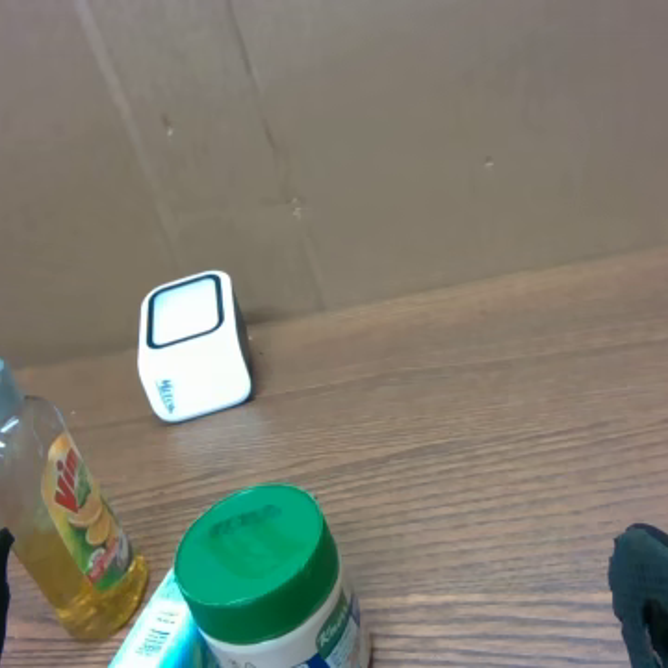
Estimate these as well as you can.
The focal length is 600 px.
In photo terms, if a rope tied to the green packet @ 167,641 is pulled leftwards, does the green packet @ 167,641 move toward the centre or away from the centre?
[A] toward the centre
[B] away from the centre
B
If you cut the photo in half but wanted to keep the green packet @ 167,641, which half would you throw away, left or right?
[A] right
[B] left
A
